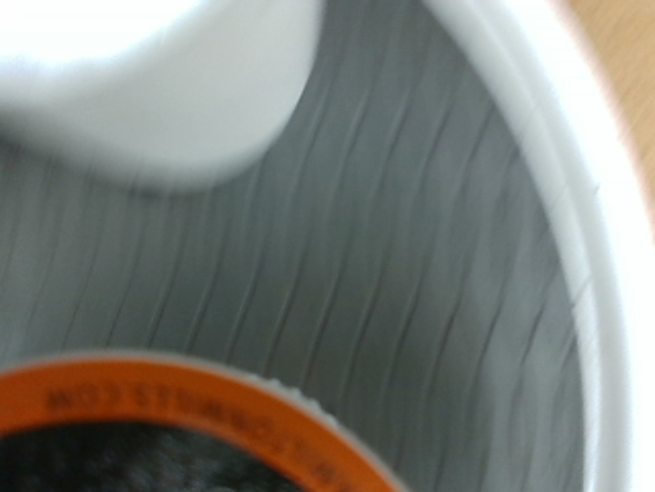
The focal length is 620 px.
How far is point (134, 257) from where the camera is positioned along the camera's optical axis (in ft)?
0.497

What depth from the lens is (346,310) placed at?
0.151 m

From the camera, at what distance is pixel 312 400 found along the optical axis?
0.489 feet

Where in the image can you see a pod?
(185, 431)

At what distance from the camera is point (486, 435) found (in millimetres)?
149

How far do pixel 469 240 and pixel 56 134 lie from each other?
0.102m

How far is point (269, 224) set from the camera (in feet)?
0.502

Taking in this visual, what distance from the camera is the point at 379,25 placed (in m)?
0.156

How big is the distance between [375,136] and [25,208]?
8.7 centimetres

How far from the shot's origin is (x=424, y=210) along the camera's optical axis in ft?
0.505

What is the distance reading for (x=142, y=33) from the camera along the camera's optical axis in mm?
143

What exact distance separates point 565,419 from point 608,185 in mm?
56

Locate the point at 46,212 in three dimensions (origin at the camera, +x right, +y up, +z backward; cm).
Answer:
(-7.0, 0.8, -15.2)

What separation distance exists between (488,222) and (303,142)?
0.162 feet

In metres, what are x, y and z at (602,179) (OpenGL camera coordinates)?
(0.060, 0.015, -0.144)
